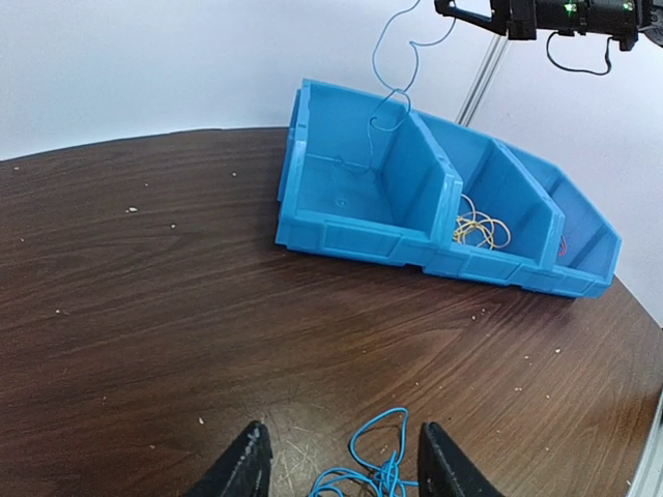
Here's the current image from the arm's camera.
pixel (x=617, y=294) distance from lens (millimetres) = 498
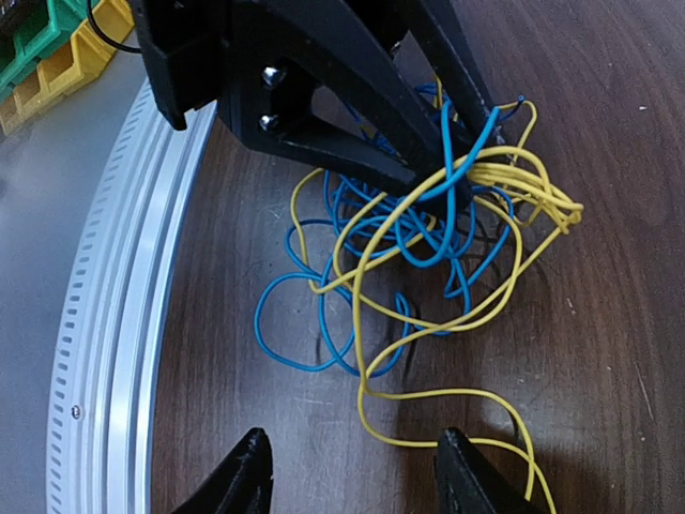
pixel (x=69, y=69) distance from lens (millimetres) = 367
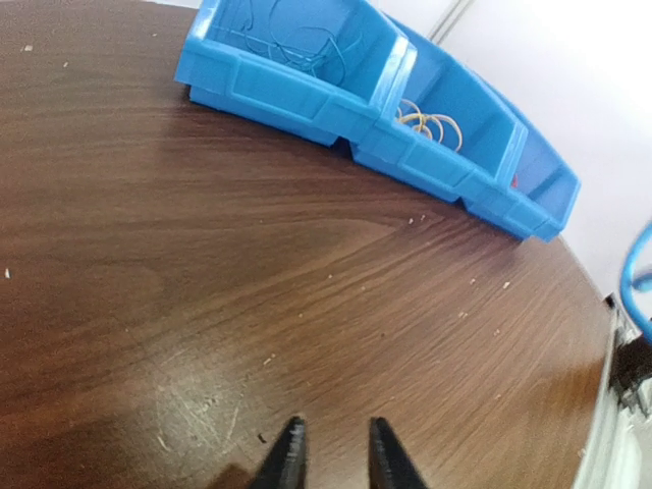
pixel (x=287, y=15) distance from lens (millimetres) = 349
